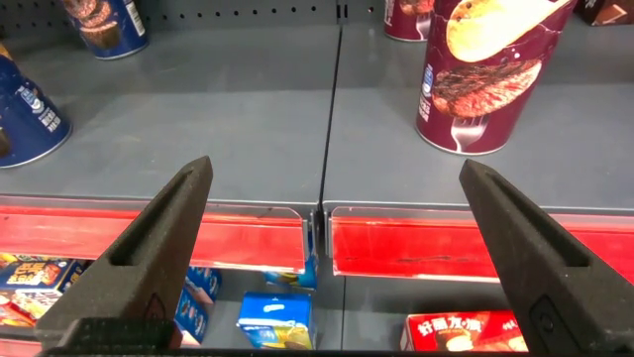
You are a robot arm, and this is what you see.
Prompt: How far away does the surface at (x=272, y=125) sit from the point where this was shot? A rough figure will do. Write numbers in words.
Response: two hundred sixty-five millimetres

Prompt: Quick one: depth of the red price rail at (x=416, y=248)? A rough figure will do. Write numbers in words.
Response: one hundred ninety-six millimetres

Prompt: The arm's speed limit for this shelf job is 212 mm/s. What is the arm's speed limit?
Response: The arm's speed limit is 212 mm/s.

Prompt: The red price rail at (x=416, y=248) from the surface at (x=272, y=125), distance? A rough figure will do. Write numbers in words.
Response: one hundred forty-six millimetres

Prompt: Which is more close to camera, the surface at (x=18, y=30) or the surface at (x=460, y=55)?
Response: the surface at (x=460, y=55)

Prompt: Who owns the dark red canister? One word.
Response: Unknown

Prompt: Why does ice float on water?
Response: Ice floats because it is less dense than liquid water.

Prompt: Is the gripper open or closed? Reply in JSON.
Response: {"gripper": "open"}

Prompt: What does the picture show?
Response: Two dark gripper fingers reach toward grey store shelves with red front strips, holding dark red and blue canisters above and small colourful boxes below.

